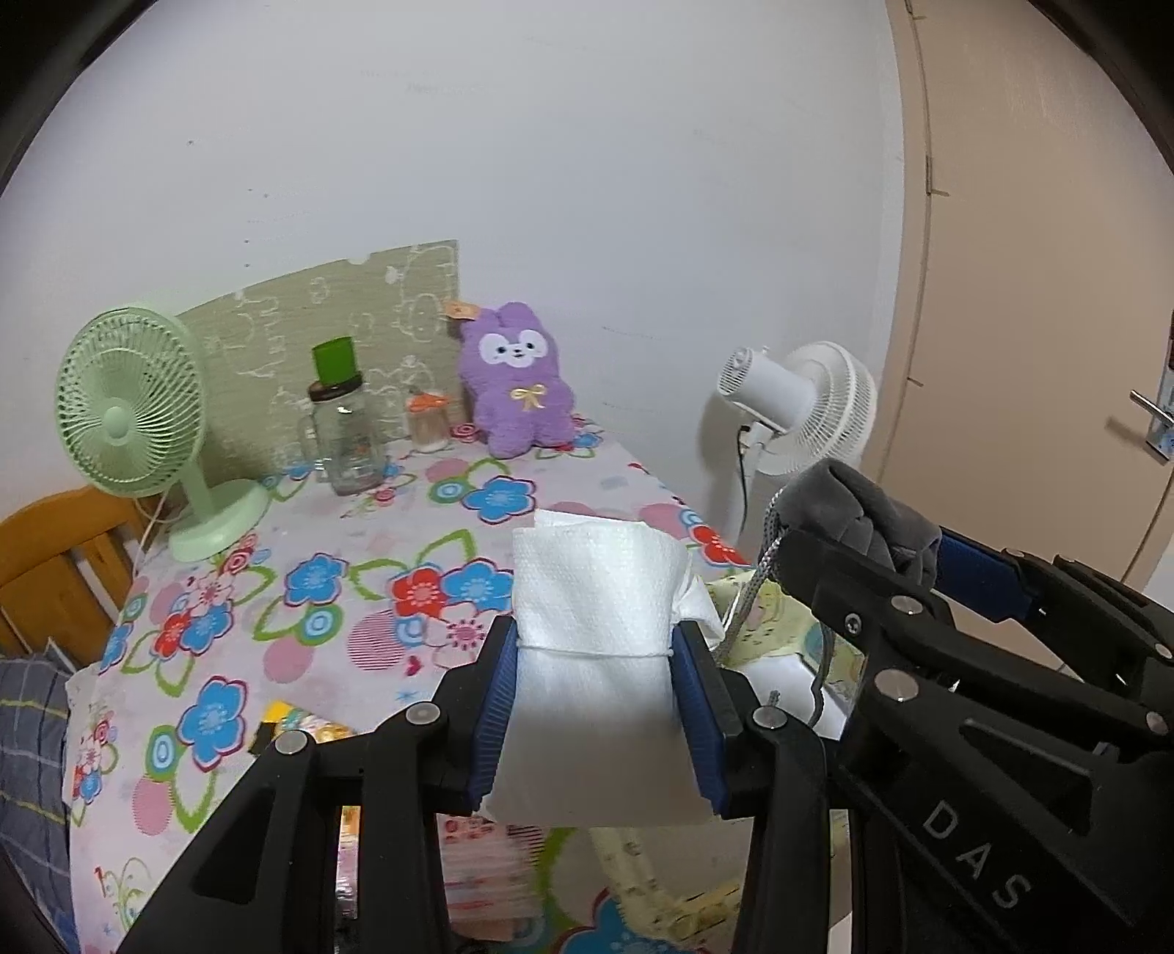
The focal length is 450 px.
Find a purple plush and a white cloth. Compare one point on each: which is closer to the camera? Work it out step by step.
Purple plush: at (523, 405), depth ≈ 54.8 cm
White cloth: at (593, 753), depth ≈ 9.9 cm
Depths: 9.9 < 54.8
Closer: white cloth
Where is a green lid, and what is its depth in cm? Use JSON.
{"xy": [336, 365], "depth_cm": 43.0}
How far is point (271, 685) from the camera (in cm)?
27.5
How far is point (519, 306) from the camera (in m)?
0.59
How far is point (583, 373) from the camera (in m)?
0.71
